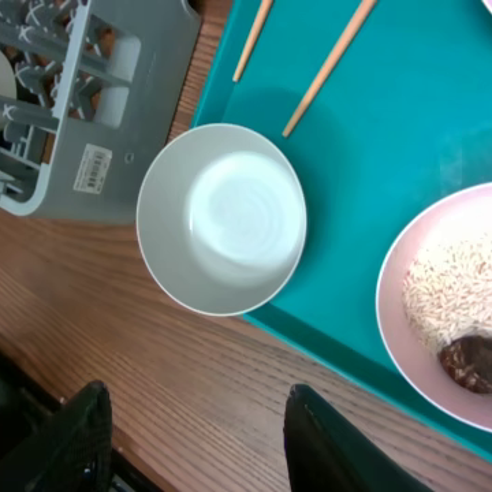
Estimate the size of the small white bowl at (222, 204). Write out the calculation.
Actual size: about 12.0 cm
Edge pixels: (221, 125), (221, 315)
Size in pixels = 315 - 125 = 190 px
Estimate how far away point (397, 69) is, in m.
0.263
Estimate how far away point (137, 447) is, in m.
0.382
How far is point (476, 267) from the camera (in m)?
0.234
